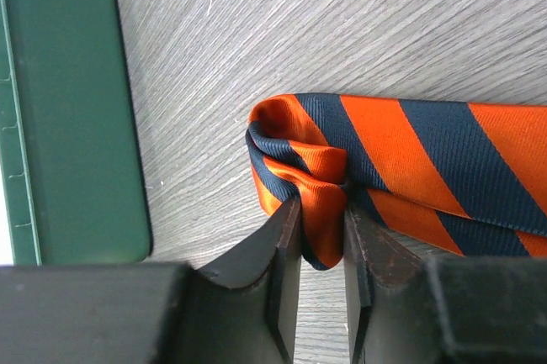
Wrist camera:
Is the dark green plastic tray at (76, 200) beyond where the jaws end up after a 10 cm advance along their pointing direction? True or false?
false

